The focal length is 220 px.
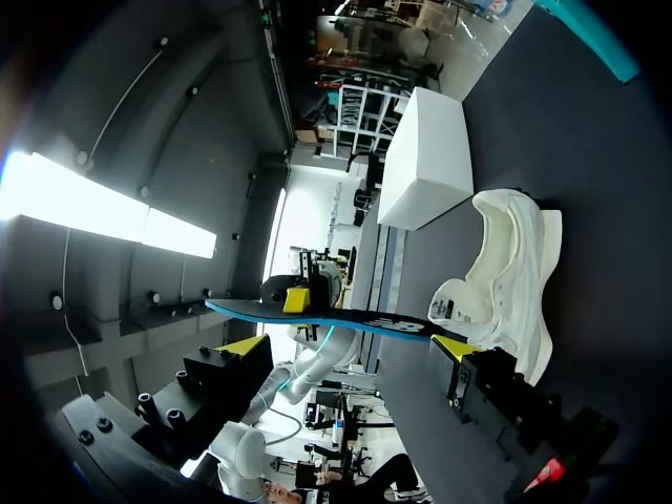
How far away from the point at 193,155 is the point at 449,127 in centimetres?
351.1

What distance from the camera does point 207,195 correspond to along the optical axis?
3.130 meters

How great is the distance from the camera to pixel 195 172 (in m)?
2.621

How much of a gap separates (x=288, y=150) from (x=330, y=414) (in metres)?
6.452

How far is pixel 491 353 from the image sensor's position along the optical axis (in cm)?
7.1

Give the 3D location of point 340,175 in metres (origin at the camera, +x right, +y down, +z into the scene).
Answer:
(-0.237, -1.922, 4.879)

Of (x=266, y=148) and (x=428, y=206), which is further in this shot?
(x=266, y=148)

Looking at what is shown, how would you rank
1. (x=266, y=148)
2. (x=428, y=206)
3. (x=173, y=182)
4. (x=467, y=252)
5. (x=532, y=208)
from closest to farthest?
(x=532, y=208), (x=467, y=252), (x=428, y=206), (x=173, y=182), (x=266, y=148)

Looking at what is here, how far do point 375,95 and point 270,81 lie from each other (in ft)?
6.181

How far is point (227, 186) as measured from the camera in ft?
12.135

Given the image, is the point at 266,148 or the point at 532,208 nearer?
the point at 532,208

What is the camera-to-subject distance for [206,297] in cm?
358.1

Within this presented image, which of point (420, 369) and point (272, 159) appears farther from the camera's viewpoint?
point (272, 159)

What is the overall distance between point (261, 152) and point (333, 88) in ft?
9.349

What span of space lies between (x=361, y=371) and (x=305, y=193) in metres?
4.061

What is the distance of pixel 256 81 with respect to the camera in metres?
2.433

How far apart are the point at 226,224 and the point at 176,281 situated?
5.730 ft

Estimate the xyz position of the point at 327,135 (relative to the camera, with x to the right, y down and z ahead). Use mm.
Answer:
(-523, -2690, 4294)

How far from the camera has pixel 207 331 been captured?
12.117ft

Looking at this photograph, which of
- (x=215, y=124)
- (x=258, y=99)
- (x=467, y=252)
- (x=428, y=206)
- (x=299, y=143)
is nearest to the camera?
(x=467, y=252)

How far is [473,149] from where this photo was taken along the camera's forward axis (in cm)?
41.2

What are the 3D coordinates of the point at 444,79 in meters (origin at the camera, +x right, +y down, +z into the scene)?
(1.333, -2.551, 2.146)

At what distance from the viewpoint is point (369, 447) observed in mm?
2844
